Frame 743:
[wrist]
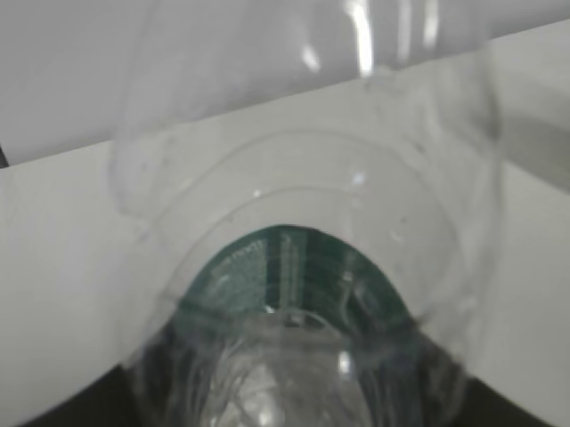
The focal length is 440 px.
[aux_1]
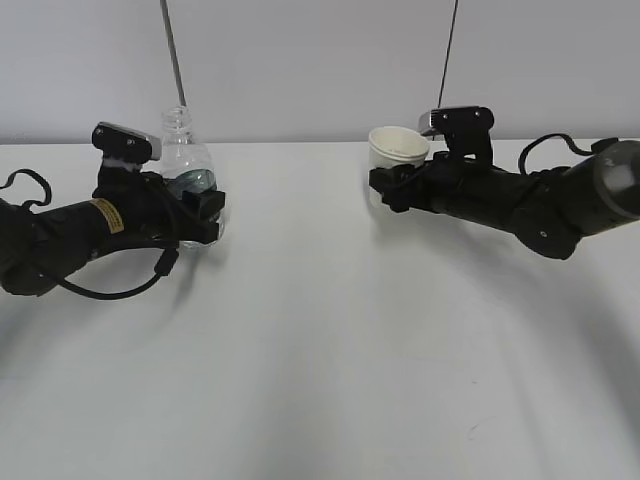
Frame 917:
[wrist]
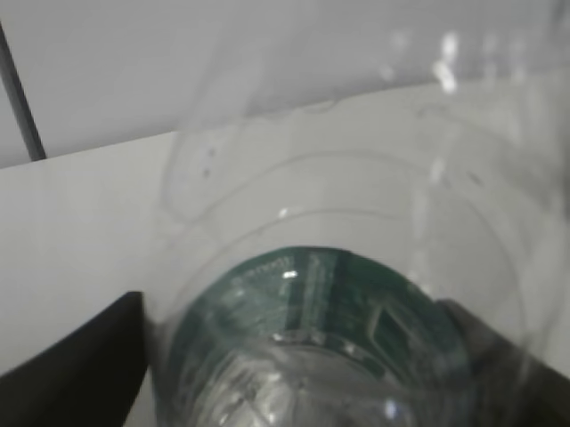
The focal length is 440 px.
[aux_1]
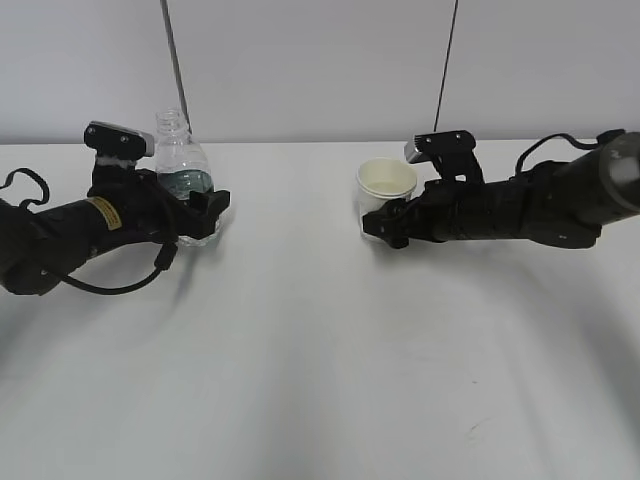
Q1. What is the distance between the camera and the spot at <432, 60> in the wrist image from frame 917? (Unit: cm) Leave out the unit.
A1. 40.5

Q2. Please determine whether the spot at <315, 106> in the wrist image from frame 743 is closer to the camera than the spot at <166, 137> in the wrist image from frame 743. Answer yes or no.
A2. no

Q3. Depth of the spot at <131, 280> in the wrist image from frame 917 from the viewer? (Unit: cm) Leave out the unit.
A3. 19.5

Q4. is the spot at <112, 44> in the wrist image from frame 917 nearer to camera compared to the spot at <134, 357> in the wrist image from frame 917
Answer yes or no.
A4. no

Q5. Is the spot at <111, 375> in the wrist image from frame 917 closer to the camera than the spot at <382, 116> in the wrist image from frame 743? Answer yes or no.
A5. yes

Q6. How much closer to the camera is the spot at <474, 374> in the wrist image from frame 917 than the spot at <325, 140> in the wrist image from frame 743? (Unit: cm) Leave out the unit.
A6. 20.4

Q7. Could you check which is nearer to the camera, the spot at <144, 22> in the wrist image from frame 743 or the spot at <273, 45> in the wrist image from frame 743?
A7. spot at <144, 22> in the wrist image from frame 743

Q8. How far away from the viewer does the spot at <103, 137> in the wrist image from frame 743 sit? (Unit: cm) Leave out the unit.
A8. 29.0

